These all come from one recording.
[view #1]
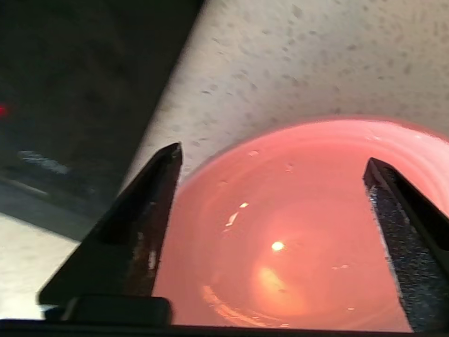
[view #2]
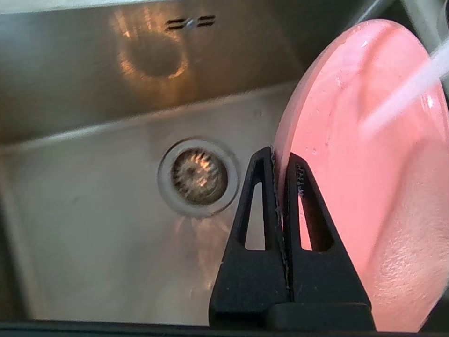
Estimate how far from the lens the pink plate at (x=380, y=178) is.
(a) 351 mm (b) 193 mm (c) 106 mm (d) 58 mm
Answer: b
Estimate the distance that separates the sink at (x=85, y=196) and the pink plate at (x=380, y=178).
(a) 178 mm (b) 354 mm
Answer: b
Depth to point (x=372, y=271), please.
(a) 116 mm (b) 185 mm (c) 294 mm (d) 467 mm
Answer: b
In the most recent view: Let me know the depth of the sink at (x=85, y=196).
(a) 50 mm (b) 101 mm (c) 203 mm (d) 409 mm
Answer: d
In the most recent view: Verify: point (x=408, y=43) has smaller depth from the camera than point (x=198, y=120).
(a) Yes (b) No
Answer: a
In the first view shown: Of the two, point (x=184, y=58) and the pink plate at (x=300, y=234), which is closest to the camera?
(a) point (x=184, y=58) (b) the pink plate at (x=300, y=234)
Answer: a
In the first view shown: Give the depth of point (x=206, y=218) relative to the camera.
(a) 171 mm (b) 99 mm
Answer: a
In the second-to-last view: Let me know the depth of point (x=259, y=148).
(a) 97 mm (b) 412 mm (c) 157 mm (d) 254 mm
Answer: c
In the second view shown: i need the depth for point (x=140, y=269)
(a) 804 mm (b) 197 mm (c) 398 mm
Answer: c
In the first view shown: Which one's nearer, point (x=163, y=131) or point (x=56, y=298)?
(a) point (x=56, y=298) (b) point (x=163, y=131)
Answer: a
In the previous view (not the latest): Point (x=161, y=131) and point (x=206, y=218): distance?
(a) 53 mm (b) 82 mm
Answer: a
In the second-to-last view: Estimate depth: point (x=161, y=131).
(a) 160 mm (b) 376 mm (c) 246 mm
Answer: a
